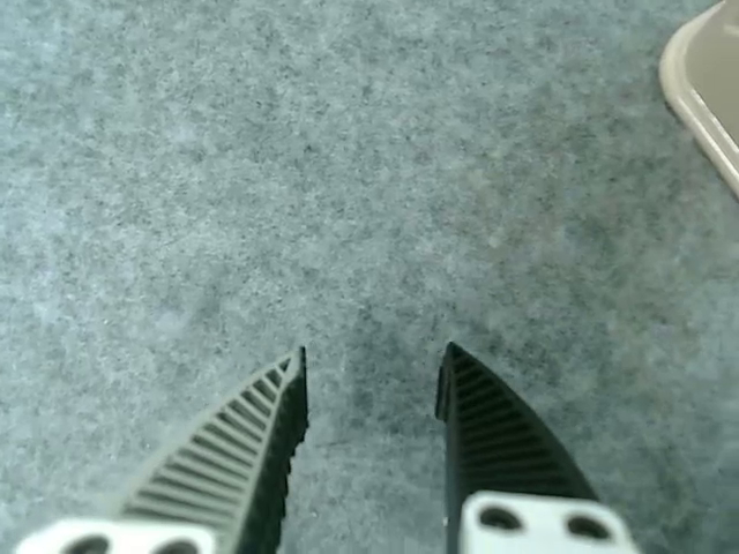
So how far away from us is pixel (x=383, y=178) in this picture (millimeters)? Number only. 163
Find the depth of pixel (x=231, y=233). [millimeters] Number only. 165
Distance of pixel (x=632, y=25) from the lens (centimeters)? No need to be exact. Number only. 16
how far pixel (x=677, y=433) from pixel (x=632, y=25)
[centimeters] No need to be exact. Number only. 13
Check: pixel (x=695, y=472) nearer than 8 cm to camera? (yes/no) No
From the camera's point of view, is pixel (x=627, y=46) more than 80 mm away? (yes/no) Yes
